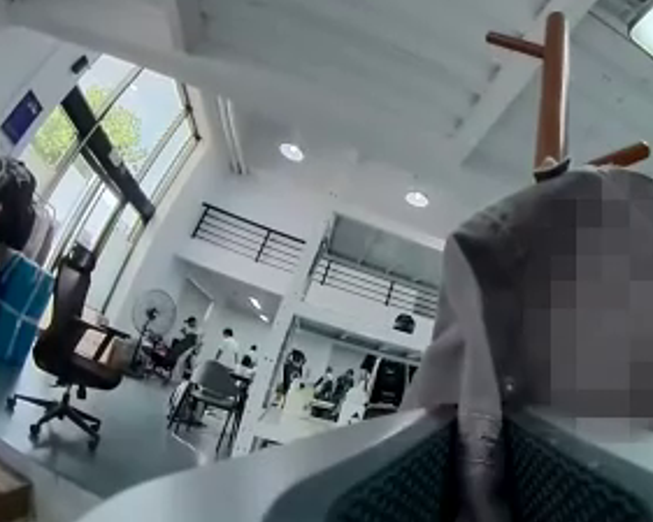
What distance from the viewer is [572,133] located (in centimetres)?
167.4

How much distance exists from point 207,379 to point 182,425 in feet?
3.016

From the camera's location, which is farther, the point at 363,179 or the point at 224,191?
the point at 224,191

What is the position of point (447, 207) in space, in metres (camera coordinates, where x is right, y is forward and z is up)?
(1.788, 5.092, 0.817)

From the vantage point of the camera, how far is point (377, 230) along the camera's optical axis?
147.4cm

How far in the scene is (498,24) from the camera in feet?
4.374

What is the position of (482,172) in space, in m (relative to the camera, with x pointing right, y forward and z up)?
(1.020, 2.165, 0.607)

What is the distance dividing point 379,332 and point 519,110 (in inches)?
60.59

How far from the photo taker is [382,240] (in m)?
1.544

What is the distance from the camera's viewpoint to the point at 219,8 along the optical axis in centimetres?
197.9

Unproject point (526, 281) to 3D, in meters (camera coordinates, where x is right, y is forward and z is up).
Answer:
(0.064, 0.102, -0.008)

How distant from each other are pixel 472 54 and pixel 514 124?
1.815 feet

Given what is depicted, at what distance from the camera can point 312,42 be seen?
6.475ft

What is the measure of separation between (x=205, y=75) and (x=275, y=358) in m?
1.988

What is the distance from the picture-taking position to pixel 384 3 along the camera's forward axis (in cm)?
153.1

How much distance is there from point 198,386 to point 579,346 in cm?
407.1

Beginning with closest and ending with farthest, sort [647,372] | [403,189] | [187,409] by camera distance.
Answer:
[647,372] < [187,409] < [403,189]

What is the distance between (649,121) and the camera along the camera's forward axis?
1.301m

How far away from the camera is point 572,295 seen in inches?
3.76

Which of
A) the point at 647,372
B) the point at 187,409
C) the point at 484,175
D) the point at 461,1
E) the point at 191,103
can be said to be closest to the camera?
the point at 647,372

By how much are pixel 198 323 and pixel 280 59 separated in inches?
213.95

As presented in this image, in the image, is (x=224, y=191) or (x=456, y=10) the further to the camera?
(x=224, y=191)

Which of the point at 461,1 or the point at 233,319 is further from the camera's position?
the point at 233,319
